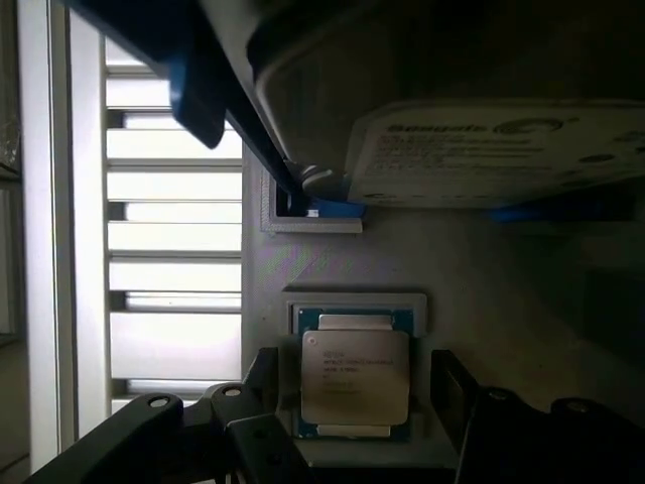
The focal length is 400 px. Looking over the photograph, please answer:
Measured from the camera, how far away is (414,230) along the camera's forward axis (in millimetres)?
163

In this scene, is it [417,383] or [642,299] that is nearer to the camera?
[642,299]

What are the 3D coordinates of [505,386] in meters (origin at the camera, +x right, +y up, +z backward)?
(0.077, -0.059, -0.165)

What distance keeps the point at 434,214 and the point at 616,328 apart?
0.262 feet

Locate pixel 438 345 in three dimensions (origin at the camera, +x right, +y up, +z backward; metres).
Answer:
(0.049, -0.041, -0.164)

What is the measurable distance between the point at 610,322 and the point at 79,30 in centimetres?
25.0

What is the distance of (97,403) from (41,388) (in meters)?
0.025

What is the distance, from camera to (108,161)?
17.3 centimetres

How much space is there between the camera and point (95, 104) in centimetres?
17.1

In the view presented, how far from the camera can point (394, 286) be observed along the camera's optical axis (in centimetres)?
16.3

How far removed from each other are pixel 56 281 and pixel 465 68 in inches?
7.61

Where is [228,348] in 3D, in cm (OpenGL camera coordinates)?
(-4.1, -4.5, -17.5)

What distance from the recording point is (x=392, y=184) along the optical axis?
9.7 cm

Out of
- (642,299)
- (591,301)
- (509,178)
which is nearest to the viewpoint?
(509,178)

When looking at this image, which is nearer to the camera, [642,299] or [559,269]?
[642,299]

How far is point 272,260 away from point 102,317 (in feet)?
0.271

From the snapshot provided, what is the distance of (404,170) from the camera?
0.081 metres

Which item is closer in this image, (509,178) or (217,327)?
(509,178)

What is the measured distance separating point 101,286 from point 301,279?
0.298 ft

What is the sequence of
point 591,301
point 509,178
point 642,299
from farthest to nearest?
point 591,301
point 642,299
point 509,178

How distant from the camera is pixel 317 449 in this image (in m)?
0.164

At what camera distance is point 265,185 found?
12.6 centimetres

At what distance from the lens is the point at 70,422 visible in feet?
0.588
